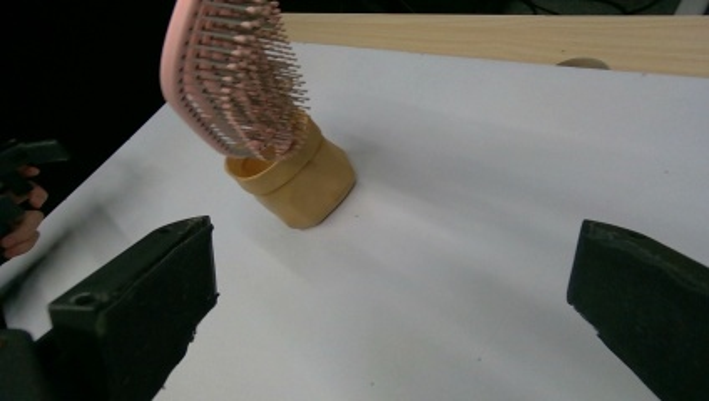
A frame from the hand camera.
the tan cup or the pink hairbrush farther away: The tan cup
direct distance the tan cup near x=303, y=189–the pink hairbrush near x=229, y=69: 14.3 centimeters
